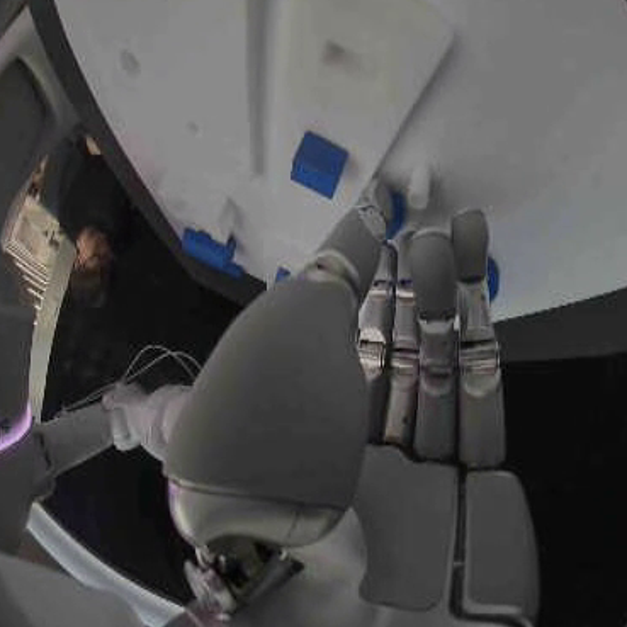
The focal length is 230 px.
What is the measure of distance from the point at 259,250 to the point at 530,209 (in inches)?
9.72

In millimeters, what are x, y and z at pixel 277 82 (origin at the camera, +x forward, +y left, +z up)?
(80, 17, 79)

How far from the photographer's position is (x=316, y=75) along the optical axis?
68mm

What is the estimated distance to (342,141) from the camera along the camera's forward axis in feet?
0.294

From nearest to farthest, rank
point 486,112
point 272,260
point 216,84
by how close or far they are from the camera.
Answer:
point 486,112
point 216,84
point 272,260

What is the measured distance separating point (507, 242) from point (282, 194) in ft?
0.464

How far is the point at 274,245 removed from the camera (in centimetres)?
23.0

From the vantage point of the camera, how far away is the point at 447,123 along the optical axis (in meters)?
0.068

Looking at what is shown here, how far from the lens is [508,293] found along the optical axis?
0.129 meters

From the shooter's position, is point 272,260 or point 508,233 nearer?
point 508,233

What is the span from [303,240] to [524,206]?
159mm

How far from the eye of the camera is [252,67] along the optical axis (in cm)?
7.2

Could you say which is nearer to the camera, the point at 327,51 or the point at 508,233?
the point at 327,51

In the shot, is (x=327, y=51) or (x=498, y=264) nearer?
(x=327, y=51)

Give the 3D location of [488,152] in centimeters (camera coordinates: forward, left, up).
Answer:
(6.7, -6.9, 5.3)

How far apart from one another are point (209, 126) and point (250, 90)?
40mm

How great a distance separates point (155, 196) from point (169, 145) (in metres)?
0.126

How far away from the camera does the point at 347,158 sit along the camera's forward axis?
9.6cm

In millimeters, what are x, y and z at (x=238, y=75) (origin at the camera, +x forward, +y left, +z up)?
(75, 33, 79)

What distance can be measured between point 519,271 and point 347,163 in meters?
0.118

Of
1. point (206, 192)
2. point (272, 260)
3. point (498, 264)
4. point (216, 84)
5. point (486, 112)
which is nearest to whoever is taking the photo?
point (486, 112)

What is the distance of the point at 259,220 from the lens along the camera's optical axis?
196 mm

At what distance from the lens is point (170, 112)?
10.6cm
